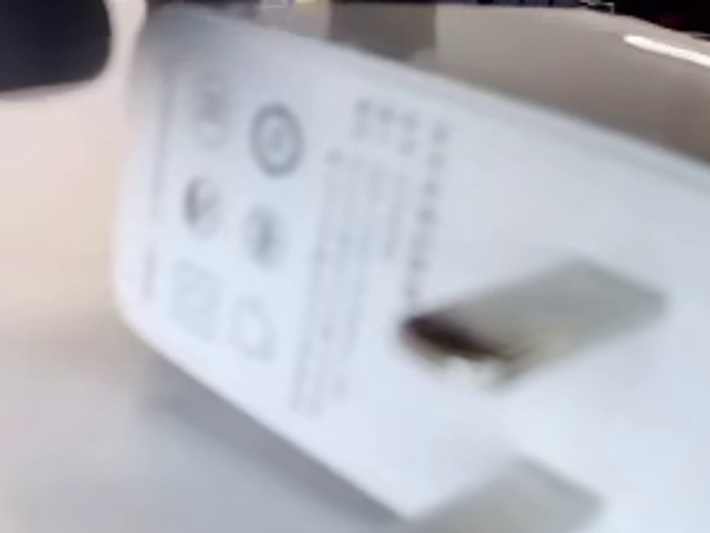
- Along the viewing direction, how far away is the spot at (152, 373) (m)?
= 0.088
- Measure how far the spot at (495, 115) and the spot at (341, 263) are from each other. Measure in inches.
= 0.6
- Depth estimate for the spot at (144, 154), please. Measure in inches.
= 3.2
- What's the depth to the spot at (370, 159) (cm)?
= 6.8
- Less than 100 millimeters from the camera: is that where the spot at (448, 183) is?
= yep
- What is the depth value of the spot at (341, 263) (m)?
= 0.070
